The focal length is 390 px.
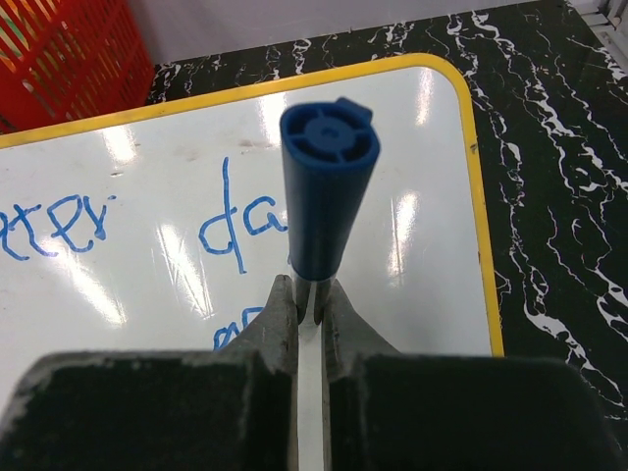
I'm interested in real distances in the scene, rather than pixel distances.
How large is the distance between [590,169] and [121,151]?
406mm

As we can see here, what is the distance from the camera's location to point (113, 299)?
7.68 inches

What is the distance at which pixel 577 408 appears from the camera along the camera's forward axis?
31mm

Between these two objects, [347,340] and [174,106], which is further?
[174,106]

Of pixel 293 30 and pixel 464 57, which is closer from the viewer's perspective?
pixel 464 57

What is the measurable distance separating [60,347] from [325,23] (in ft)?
1.78

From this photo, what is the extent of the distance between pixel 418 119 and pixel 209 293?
13.4 cm

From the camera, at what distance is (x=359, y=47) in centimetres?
54.4

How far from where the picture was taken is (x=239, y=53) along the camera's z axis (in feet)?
1.92

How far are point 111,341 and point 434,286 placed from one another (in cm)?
16.7

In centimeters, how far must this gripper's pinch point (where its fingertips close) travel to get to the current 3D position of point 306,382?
7.2

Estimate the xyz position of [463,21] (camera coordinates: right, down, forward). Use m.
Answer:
(0.206, -0.310, 0.539)

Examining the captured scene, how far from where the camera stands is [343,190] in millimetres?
56

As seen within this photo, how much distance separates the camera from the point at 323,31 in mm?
571

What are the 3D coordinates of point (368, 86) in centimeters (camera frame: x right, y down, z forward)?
(2.4, -7.2, 18.1)

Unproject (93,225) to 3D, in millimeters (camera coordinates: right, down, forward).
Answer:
(-113, -7, 192)

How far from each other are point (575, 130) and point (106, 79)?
1.721ft

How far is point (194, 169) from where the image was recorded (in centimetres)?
18.9

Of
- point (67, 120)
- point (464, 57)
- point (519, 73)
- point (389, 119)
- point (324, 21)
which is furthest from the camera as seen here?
point (324, 21)

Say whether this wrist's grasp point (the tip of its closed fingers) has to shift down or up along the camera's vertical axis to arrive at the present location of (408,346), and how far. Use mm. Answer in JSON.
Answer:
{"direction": "down", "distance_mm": 36}

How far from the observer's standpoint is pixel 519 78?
0.46 m

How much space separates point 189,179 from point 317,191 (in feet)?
0.49

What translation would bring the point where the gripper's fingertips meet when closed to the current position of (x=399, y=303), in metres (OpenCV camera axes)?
(0.043, 0.013, 0.046)

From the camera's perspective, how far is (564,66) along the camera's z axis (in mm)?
455

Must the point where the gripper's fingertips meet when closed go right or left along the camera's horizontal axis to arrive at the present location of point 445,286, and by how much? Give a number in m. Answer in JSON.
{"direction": "right", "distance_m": 0.067}

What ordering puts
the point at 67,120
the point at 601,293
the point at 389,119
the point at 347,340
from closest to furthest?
1. the point at 347,340
2. the point at 389,119
3. the point at 601,293
4. the point at 67,120
